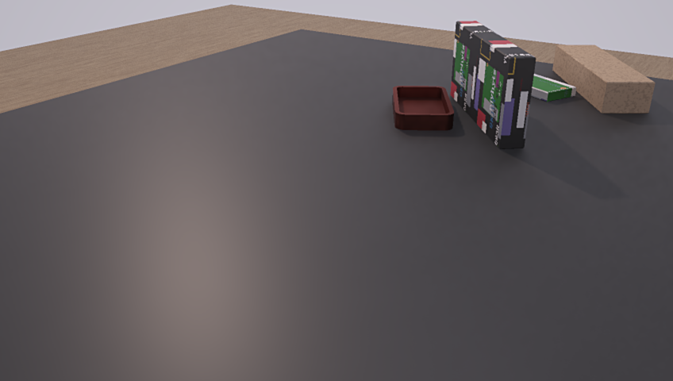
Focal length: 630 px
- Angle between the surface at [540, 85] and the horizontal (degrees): 1°
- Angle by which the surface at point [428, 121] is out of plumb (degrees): 0°
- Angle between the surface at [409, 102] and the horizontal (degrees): 0°
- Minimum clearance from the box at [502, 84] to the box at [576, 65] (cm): 10.9 centimetres
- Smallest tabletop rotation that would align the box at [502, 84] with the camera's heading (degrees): 6°
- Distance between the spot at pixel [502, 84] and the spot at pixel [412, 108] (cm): 12.1 centimetres
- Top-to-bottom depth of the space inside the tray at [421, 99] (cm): 1.1 centimetres
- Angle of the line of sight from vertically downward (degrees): 64°
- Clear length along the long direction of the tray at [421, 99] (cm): 8.5 centimetres
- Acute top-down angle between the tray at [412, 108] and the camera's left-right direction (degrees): 87°
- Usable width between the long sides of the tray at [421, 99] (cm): 4.6 centimetres
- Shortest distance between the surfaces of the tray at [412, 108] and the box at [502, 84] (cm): 1.2 centimetres
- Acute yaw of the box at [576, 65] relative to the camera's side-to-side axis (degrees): 89°
